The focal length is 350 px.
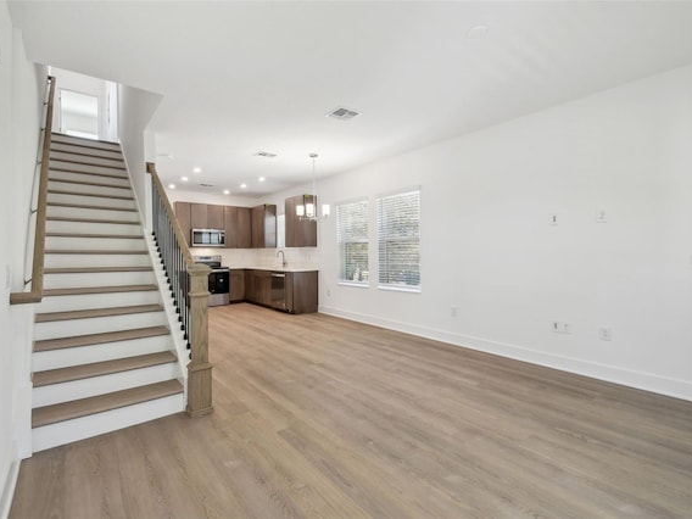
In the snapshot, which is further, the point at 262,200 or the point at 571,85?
the point at 262,200

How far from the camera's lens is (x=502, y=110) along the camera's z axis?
368 centimetres

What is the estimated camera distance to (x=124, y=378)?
8.78ft

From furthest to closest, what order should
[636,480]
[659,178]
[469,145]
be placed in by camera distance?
1. [469,145]
2. [659,178]
3. [636,480]

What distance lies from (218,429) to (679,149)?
4.22m

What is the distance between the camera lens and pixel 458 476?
1926 mm

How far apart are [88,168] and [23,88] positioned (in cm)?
252

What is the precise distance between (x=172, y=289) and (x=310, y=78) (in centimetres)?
233

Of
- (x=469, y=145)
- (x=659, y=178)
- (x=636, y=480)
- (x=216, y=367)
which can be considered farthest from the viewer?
(x=469, y=145)

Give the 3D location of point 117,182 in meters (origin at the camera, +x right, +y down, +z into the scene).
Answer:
(-3.27, -1.11, 4.98)

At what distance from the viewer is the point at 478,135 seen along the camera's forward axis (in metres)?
4.27

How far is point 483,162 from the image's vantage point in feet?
13.9

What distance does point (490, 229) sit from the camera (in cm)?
419

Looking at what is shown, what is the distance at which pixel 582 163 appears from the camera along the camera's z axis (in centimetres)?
342

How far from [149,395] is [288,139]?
10.6 feet

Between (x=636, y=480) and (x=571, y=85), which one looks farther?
(x=571, y=85)

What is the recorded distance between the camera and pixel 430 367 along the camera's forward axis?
12.1 ft

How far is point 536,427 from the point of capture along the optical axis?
8.04 feet

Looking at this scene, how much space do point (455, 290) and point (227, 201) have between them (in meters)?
6.41

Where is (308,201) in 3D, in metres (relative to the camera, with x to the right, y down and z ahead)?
(-0.70, -1.09, 6.60)

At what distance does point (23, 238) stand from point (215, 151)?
110 inches

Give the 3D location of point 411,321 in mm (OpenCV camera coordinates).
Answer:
(957, 903, 5152)

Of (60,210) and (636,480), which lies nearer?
(636,480)
